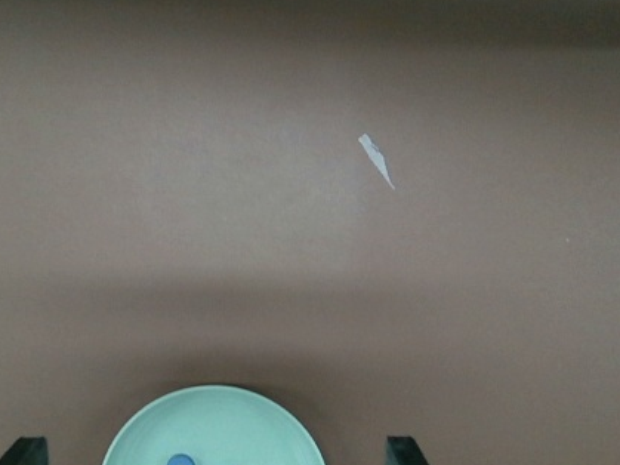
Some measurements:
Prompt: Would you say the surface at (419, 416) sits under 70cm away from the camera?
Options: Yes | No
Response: Yes

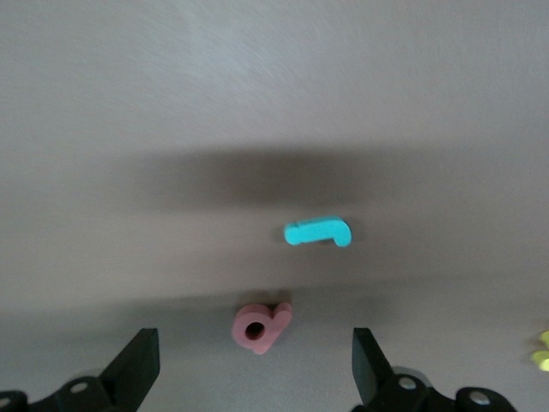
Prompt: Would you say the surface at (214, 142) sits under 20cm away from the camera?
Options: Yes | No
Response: Yes

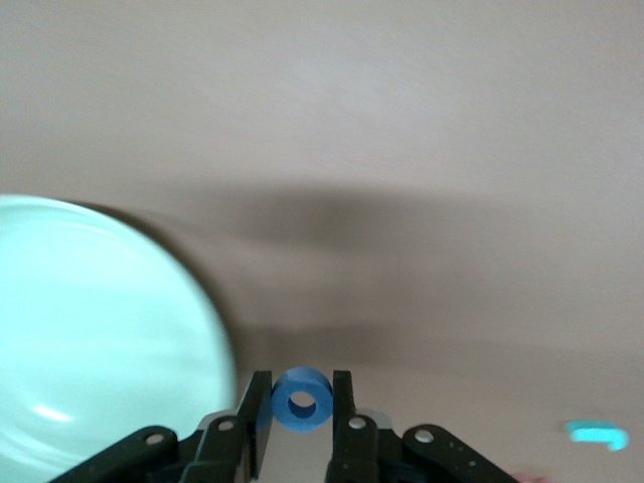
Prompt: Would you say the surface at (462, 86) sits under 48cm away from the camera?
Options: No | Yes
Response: Yes

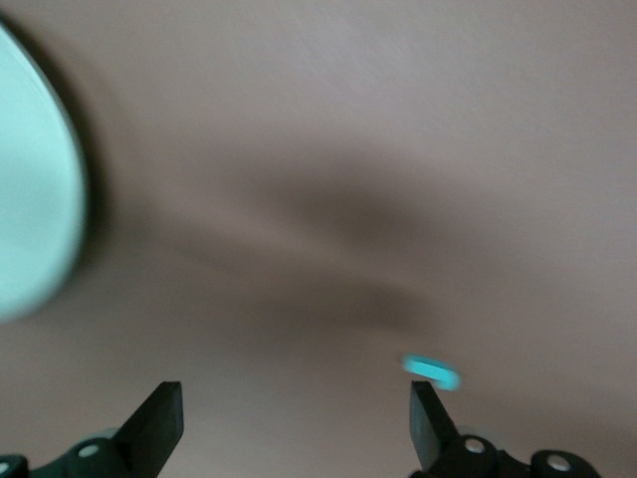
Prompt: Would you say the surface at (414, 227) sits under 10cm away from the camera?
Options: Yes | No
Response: No

